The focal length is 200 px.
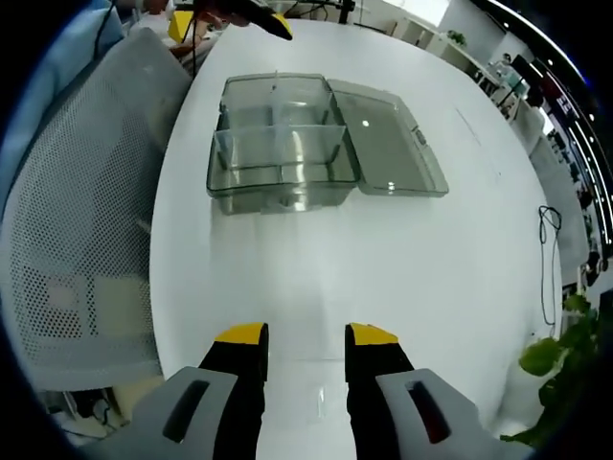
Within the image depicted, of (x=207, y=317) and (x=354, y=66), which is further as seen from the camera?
(x=354, y=66)

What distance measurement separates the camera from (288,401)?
0.427ft

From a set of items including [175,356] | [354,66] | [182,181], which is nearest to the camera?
[175,356]

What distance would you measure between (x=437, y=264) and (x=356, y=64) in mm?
398

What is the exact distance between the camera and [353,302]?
165mm

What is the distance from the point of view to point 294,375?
0.457 ft

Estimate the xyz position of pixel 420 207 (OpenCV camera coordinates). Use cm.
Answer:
(13.0, -3.1, 20.5)

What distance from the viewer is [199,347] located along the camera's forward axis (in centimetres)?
13.5

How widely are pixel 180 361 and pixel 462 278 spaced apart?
30.9cm

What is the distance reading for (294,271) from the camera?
0.545ft

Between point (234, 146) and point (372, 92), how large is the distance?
0.198 m

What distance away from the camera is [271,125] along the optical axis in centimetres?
20.9

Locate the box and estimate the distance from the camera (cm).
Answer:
[279,158], 19.2 cm

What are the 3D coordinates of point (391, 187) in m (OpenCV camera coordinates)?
(0.077, -0.043, 0.172)

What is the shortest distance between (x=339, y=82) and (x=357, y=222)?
0.589 feet

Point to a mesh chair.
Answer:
(87, 241)

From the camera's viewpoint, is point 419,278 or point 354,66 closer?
point 419,278

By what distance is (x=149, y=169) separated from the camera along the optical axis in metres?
0.203

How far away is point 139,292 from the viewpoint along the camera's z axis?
0.143 metres
